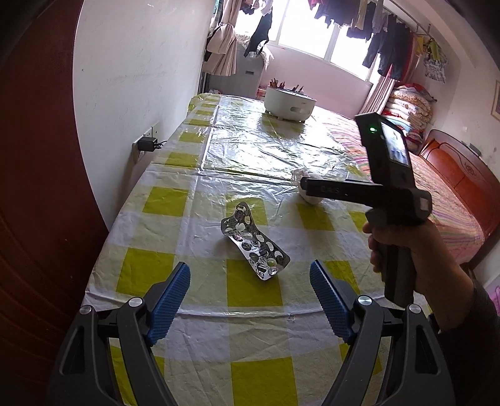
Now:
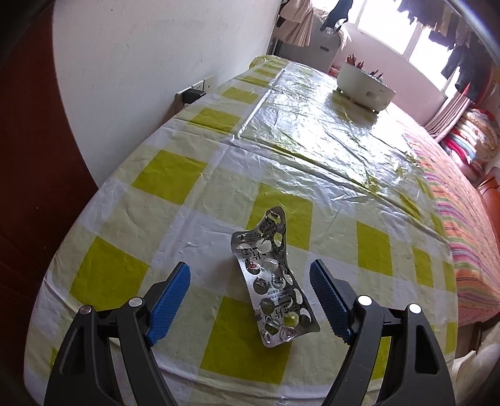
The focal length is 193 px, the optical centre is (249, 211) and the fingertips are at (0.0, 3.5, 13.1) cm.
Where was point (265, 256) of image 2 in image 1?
[243, 232]
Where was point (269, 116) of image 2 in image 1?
[218, 150]
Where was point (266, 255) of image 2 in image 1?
[243, 231]
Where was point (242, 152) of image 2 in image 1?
[208, 179]
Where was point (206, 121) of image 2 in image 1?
[176, 162]
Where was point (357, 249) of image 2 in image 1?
[301, 219]
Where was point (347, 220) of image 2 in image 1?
[289, 204]
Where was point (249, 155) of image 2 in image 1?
[213, 179]
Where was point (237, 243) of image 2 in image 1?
[224, 228]
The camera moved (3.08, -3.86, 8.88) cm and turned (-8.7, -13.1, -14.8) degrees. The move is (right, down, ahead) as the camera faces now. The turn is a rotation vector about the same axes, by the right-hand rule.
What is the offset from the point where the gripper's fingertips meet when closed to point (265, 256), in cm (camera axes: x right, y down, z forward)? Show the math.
In image 1: (243, 232)
Lens distortion: small
With the camera's turn undone = (243, 232) rotated by (8.7, 13.1, 14.8) degrees = (286, 206)
Shift in y = 206 - 256 = -50 px
Pixels from centre = 206 - 211 = -5 px
Depth = (focal length * move down - pixels from centre * move ahead) / shift = (193 * (-3.86) - (-5) * 8.88) / (-50) = (-744.98 - (-44.4)) / (-50) = -700.58 / (-50) = 14.0 cm
Right of the camera = (x - centre x) * depth / focal length = (265 - 249) * 14.0 / 193 = 1.2 cm
Down from the camera = (y - centre y) * depth / focal length = (256 - 211) * 14.0 / 193 = 3.3 cm
Offset = (right, down, depth) - fingertips = (1.2, 3.3, 14.0) - (0.0, 3.5, 13.1) = (1.2, -0.2, 0.9) cm
Would the fingertips close on that exact spot? maybe
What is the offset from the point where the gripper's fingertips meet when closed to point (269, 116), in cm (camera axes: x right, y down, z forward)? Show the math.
In image 1: (218, 150)
Lens distortion: too large to triangulate
Depth by eye ≈ 26.6 cm
Right of the camera ≈ 2.9 cm
Down from the camera ≈ -14.6 cm
Offset = (right, down, depth) - fingertips = (2.9, -14.6, 26.6) - (0.0, 3.5, 13.1) = (2.9, -18.1, 13.5) cm
Would the fingertips close on that exact spot? no
